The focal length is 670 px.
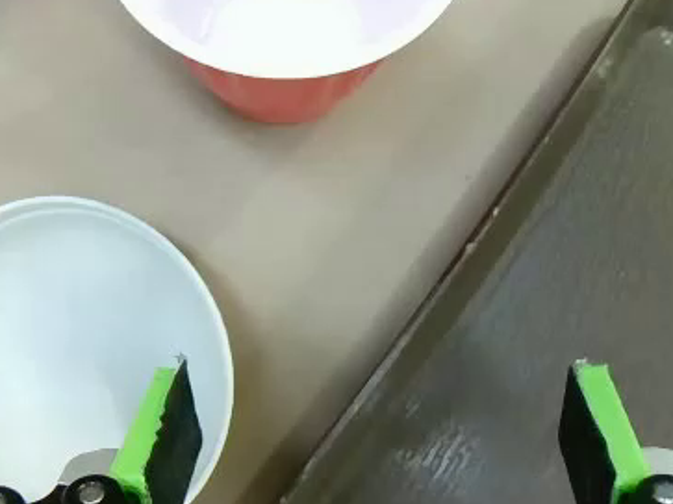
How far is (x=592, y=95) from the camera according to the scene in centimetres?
25.1

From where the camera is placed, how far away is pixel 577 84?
0.768 feet

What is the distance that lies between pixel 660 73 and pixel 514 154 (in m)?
0.084

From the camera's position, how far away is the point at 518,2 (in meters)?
0.263

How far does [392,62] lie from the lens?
10.12 inches

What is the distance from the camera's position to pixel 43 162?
0.802 ft

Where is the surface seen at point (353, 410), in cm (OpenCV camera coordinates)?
(0.5, 5.2, 21.6)

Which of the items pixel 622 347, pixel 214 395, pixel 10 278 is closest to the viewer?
pixel 214 395

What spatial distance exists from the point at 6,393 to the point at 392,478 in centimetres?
14.9

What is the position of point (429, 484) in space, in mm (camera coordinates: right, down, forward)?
(34, 88, 242)

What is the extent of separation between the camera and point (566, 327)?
25.2cm

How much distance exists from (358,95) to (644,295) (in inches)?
5.58

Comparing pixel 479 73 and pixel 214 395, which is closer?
pixel 214 395

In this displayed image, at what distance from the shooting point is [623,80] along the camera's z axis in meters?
0.263

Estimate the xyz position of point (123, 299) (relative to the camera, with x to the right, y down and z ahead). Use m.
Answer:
(-0.078, 0.018, 0.237)

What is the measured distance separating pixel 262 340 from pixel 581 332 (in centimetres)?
12.3

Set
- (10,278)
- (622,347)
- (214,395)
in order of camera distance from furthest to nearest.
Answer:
(622,347), (10,278), (214,395)

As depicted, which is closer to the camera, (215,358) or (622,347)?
(215,358)

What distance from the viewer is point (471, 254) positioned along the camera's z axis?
0.746ft

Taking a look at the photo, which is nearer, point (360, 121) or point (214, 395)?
point (214, 395)

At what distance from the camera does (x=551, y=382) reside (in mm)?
249

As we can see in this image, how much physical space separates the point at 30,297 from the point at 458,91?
185 mm
